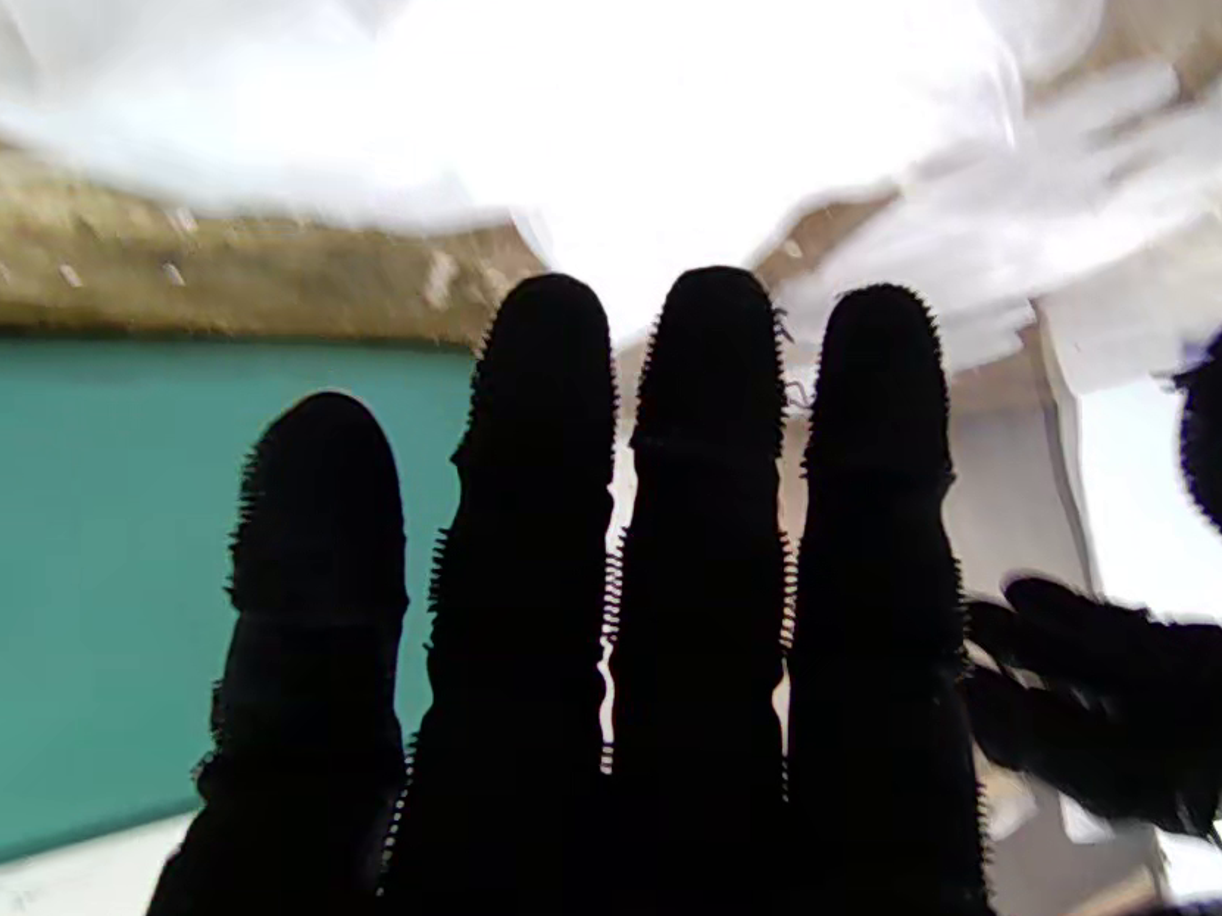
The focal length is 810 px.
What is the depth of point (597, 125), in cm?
18.0
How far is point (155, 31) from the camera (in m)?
0.13
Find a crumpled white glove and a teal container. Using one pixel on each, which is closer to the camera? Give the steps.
Crumpled white glove: at (497, 80), depth: about 15.7 cm
Teal container: at (58, 582), depth: about 22.6 cm
Depths: 15.7 < 22.6
Closer: crumpled white glove
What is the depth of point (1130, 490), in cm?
114.9
